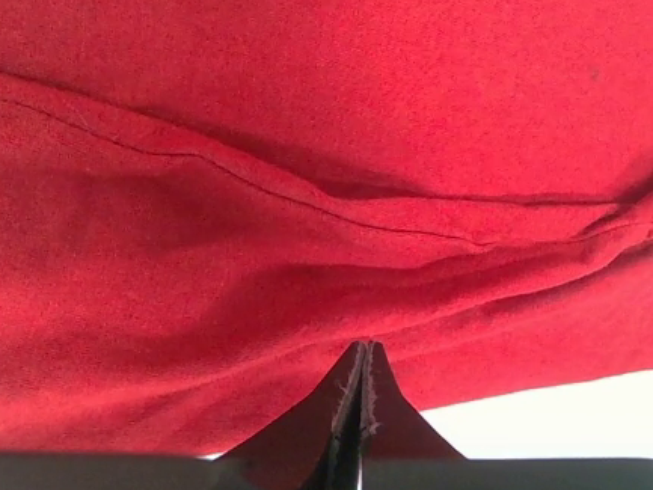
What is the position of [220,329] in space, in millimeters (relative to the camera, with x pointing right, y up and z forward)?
(-31, -25, 177)

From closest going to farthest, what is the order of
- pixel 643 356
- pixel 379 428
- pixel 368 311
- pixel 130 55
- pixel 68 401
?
pixel 379 428, pixel 130 55, pixel 68 401, pixel 368 311, pixel 643 356

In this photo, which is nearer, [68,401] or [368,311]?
[68,401]

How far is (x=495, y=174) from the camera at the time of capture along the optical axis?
0.205 metres

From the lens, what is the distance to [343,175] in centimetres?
18.1

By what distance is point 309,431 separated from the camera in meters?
0.088

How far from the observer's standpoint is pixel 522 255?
22.0 cm

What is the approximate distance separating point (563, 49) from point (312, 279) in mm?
114

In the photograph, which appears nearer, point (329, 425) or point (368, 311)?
point (329, 425)

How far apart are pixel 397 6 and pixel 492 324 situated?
0.119 metres

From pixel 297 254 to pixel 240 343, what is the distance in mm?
31

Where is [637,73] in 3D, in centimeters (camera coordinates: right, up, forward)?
(11.6, 6.4, 21.4)

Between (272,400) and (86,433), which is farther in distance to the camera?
(272,400)

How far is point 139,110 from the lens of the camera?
0.151 meters

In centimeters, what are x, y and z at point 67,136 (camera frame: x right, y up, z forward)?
(-5.9, 2.5, 14.4)

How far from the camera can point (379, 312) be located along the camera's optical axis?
193 millimetres

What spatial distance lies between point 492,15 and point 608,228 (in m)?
0.100

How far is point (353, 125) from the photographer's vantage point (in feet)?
0.575

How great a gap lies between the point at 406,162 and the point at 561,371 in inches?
5.82

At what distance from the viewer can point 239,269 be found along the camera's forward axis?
0.577 ft

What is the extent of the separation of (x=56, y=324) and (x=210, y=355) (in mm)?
41

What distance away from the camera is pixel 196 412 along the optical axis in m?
0.188

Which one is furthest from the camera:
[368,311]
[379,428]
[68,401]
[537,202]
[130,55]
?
[537,202]
